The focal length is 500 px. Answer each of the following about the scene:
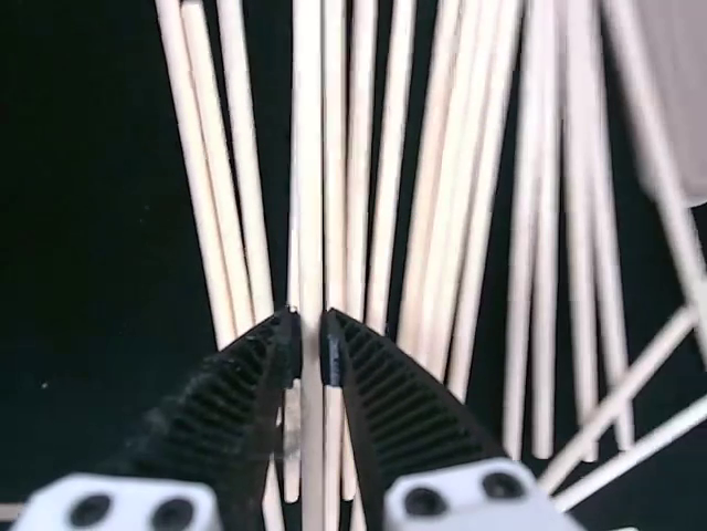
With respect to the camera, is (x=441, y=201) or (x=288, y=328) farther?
(x=441, y=201)

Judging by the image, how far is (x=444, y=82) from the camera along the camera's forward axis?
0.15 metres

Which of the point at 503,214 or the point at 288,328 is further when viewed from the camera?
the point at 503,214

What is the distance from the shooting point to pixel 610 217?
173 millimetres

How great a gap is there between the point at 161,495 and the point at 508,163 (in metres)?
0.14

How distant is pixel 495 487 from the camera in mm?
78

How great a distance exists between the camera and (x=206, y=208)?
151 millimetres

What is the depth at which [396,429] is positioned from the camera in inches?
3.63

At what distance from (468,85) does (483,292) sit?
0.222ft

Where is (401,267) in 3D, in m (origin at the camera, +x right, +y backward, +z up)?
(0.018, -0.166, -0.003)

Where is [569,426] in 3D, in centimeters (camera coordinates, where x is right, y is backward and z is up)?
(8.3, -18.8, -6.2)

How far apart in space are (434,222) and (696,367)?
0.398 ft

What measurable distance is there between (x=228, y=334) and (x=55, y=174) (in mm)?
68

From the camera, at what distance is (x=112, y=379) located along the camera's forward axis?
6.23 inches

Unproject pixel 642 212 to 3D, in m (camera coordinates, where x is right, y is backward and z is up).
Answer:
(0.102, -0.175, 0.016)

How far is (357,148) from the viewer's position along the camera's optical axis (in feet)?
0.51

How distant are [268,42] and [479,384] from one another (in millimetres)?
132

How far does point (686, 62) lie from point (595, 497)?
0.16m

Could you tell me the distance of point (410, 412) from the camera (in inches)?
3.78

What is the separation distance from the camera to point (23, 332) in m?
0.15

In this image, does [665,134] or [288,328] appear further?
[665,134]
